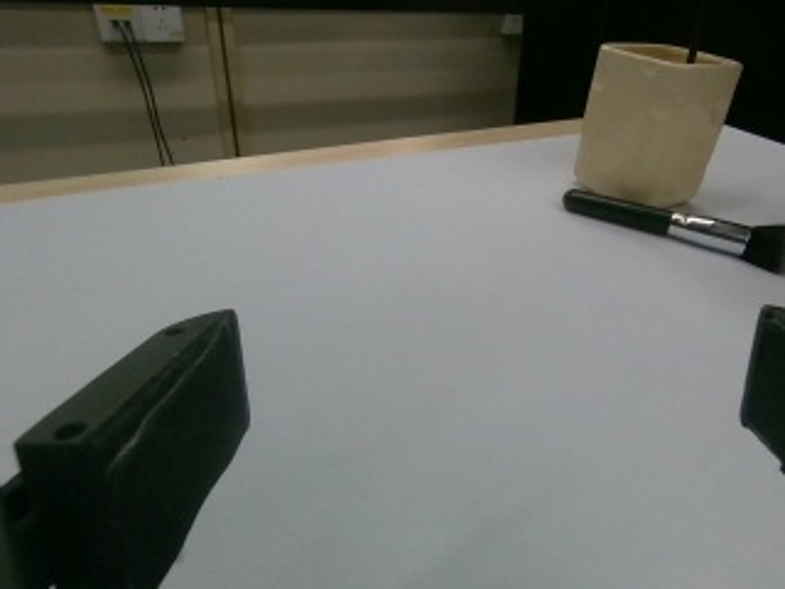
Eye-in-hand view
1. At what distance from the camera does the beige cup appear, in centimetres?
35.9cm
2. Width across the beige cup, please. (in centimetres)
9.6cm
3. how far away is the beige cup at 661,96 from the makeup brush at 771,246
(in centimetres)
12.3cm
